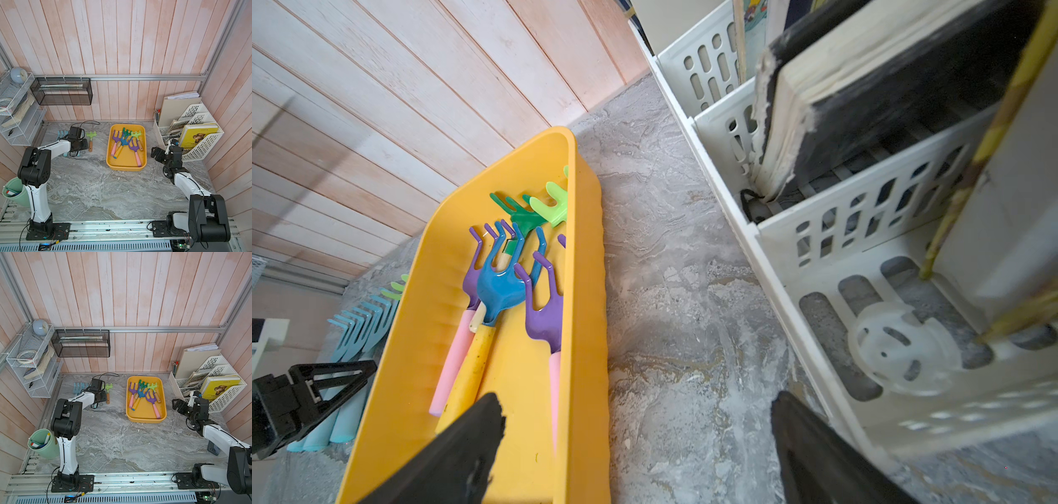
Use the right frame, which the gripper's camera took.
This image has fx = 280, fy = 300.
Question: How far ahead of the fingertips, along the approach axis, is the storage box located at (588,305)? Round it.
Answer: Around 11cm to go.

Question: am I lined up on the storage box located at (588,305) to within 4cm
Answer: no

